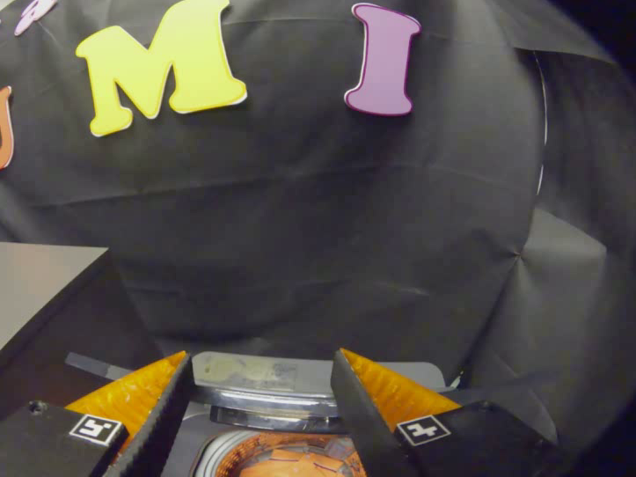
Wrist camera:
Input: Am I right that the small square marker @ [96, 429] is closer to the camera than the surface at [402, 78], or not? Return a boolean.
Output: true
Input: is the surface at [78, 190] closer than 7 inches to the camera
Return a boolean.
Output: false
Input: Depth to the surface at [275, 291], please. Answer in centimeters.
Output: approx. 51.6 centimeters
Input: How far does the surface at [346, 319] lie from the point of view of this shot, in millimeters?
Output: approx. 536 millimeters
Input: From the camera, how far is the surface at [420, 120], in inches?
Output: approx. 15.1 inches
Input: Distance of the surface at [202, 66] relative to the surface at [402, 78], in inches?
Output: approx. 11.7 inches
